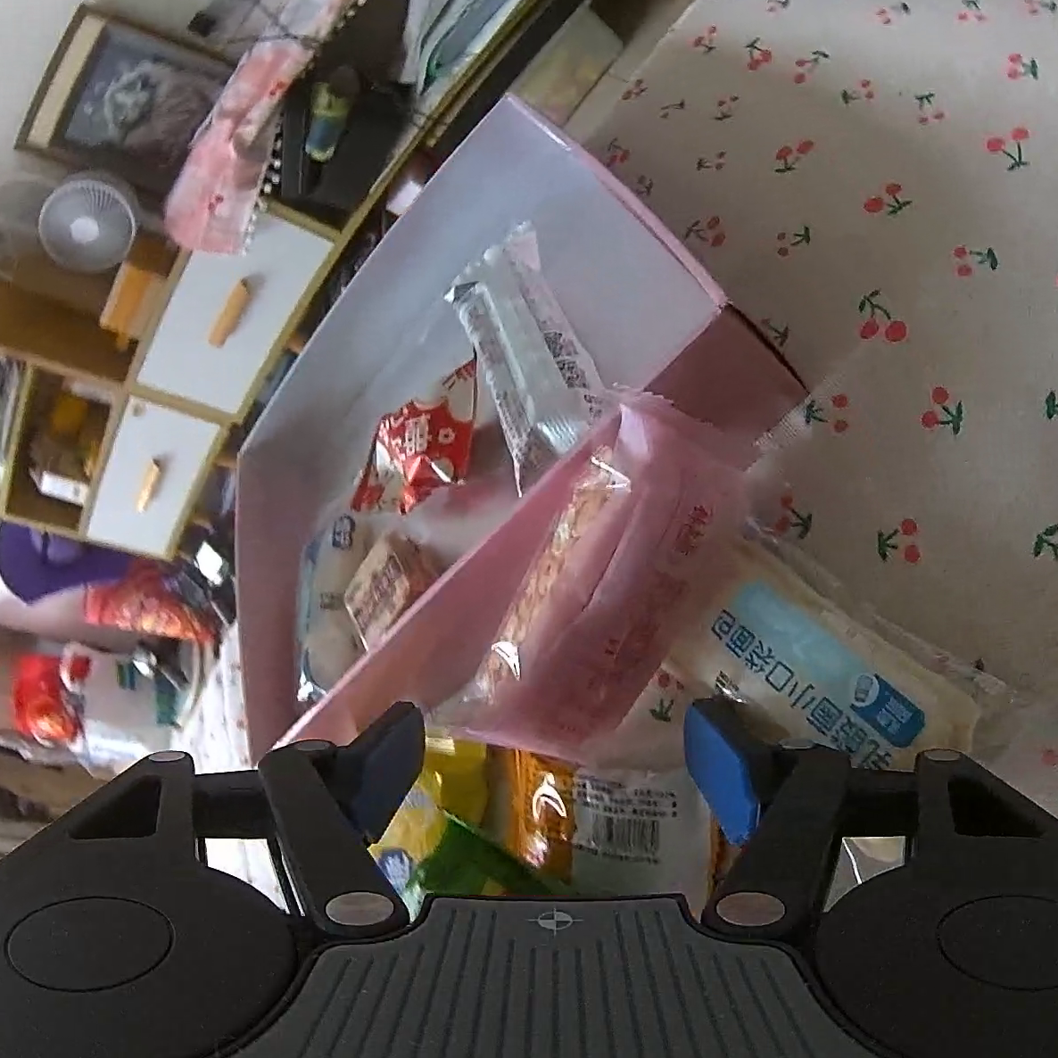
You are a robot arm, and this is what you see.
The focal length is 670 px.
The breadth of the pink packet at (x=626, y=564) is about 3.8 centimeters.
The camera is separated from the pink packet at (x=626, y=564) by 14.2 centimeters.
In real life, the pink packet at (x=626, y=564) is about 8.6 centimeters long.
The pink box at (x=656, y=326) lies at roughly 20.8 centimeters from the camera.
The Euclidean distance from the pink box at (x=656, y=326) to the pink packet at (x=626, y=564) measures 10.3 centimeters.
